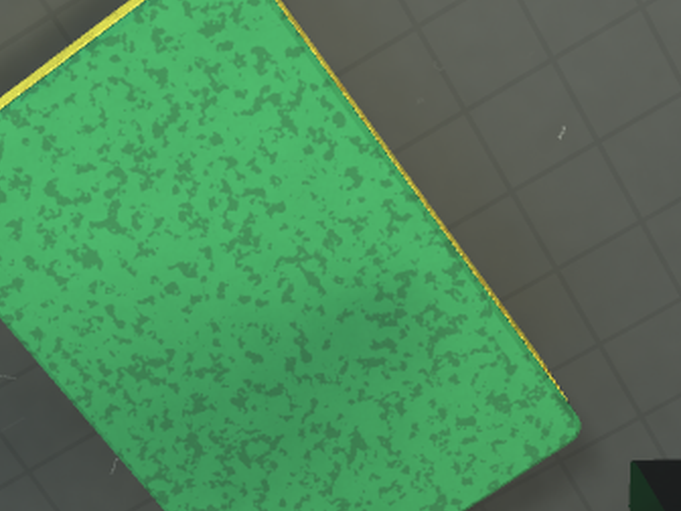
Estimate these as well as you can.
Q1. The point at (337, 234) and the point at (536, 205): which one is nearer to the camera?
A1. the point at (337, 234)

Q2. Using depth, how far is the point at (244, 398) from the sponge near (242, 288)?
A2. 1.9 centimetres

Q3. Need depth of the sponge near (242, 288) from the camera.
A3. 19.5 centimetres

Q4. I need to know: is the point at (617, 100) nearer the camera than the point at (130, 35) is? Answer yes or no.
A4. no

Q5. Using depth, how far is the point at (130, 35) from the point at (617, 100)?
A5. 8.9 centimetres

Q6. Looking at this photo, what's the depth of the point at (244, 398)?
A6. 20.1 centimetres

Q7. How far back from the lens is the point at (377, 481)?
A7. 20.8 centimetres

